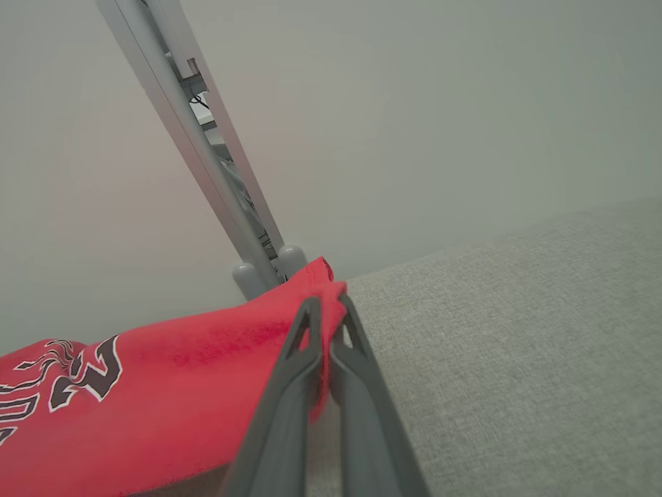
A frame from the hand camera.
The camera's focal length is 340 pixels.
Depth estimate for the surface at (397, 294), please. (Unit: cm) 19.8
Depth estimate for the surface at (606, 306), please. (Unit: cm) 14.7
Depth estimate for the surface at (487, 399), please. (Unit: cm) 12.7
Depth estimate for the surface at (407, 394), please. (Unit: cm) 13.9
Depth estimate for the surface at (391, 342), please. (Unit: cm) 16.8
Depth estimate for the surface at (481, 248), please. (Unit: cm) 21.2
